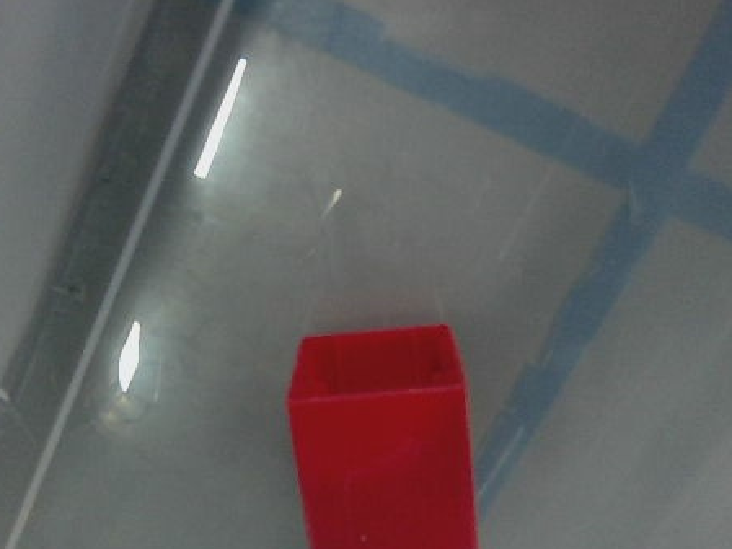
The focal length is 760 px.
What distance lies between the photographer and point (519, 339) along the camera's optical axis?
0.538ft

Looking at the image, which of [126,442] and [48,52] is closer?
[48,52]

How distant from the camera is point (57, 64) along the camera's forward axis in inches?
5.69

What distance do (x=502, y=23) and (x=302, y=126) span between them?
0.042 m

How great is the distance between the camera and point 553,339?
164 mm

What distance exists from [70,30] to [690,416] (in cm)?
15.1

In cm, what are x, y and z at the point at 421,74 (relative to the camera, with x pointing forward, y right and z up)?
(14.9, 1.1, 3.9)

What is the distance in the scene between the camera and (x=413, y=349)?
149 mm

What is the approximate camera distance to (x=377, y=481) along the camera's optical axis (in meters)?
0.131

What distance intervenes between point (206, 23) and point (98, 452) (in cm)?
9.8

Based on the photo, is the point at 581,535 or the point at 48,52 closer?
the point at 48,52

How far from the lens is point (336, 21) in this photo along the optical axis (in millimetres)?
146

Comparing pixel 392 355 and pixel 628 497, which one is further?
pixel 628 497

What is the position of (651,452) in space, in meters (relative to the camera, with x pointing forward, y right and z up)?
(0.171, 0.064, -0.040)

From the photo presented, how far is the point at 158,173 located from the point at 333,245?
3.9 cm

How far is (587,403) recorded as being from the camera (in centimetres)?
16.8

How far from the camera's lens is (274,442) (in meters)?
0.171

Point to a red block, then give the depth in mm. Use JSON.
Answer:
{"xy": [383, 466], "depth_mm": 131}
